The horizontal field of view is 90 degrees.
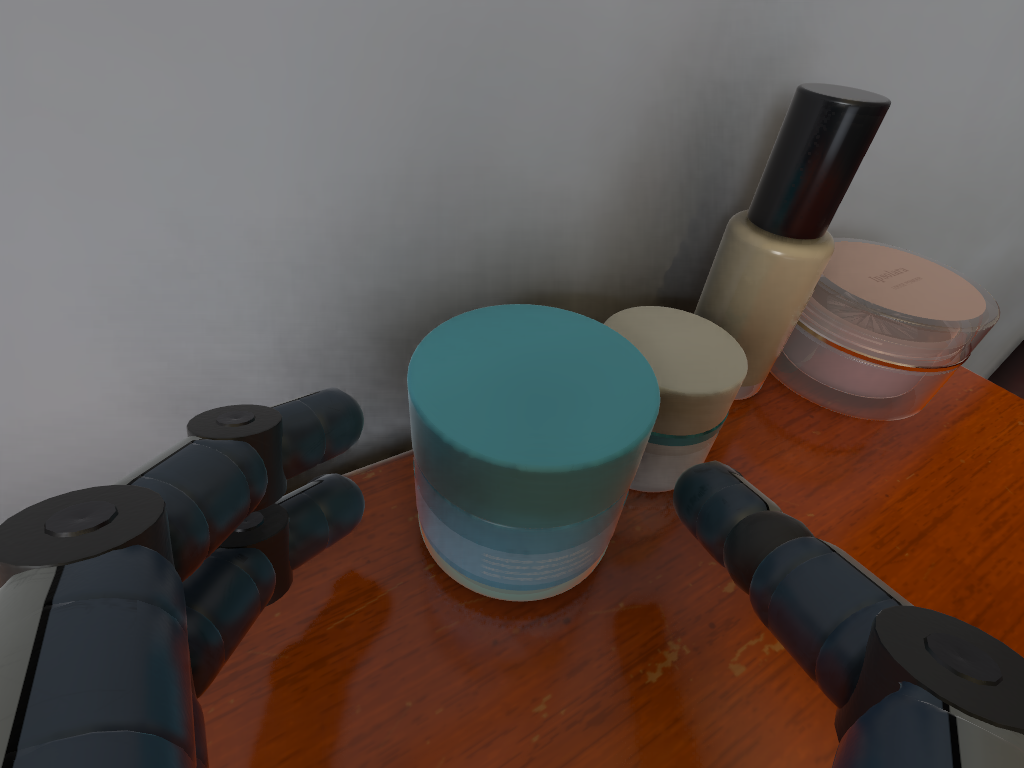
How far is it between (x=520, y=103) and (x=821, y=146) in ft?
0.291

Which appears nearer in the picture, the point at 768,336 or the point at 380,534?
the point at 380,534

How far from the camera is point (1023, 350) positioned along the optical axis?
78.7 cm

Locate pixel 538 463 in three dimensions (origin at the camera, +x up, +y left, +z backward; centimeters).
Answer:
(-1.6, -0.5, -9.9)

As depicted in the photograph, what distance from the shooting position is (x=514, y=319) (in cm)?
13.6

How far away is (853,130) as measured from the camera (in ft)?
0.471

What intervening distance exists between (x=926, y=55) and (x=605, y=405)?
0.238 m

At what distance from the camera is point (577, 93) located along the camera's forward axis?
144mm

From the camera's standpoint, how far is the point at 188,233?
0.115 metres

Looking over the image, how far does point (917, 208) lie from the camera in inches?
12.01

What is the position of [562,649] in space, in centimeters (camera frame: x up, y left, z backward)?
(-6.7, -1.3, -12.9)

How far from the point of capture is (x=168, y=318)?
124 millimetres

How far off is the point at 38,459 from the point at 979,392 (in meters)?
0.341

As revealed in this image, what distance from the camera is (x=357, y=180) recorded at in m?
0.127

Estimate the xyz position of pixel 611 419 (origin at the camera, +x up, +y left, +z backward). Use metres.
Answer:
(-0.008, -0.022, -0.110)

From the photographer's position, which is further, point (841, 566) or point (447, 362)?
point (447, 362)

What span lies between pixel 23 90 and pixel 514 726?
0.516 ft

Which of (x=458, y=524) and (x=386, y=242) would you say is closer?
(x=458, y=524)

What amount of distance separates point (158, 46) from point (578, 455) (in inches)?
4.34

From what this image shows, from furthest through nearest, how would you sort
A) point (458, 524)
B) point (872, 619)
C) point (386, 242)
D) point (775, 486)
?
1. point (775, 486)
2. point (386, 242)
3. point (458, 524)
4. point (872, 619)

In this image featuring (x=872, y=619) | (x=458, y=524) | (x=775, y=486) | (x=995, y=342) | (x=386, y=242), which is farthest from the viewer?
(x=995, y=342)

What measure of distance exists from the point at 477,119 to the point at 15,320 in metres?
0.115

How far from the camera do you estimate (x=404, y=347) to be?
16.7cm
